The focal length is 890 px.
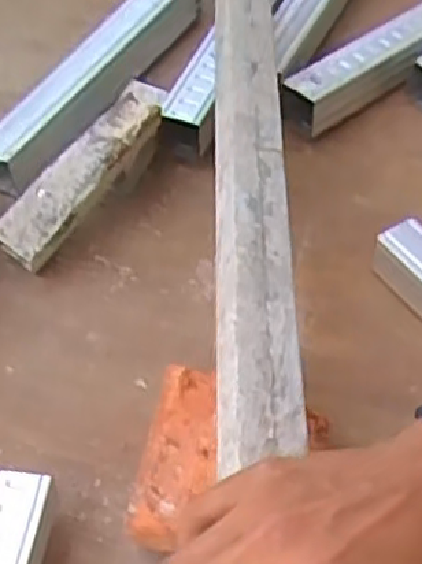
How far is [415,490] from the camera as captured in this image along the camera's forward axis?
1.097 feet

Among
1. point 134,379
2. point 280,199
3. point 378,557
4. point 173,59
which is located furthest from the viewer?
point 173,59

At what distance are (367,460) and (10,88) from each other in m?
0.567

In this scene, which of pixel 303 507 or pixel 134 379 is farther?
pixel 134 379

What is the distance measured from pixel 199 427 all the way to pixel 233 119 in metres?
0.203

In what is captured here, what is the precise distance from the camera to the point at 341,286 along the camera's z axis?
67.4 centimetres

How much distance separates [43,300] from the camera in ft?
2.189

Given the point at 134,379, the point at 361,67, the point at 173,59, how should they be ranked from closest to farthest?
the point at 134,379
the point at 361,67
the point at 173,59

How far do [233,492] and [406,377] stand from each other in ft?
0.880

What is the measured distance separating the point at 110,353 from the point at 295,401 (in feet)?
0.785

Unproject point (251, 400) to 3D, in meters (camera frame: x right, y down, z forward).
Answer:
(0.019, 0.056, 0.419)

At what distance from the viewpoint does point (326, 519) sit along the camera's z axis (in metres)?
0.326

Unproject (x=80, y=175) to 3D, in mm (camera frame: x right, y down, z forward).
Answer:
(-93, -74, 670)

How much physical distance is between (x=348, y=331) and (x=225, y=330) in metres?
0.195

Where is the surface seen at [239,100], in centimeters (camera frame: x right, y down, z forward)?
(1.9, -11.7, 61.7)

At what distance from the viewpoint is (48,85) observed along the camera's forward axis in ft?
2.432

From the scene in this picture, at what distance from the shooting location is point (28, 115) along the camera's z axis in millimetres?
722

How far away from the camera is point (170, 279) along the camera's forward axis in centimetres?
67.7

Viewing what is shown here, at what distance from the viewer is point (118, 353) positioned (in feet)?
2.088

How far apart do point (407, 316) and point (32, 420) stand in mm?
278

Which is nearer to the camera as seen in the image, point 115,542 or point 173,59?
point 115,542

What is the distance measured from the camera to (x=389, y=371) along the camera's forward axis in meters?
0.610

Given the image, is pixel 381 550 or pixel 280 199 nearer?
pixel 381 550
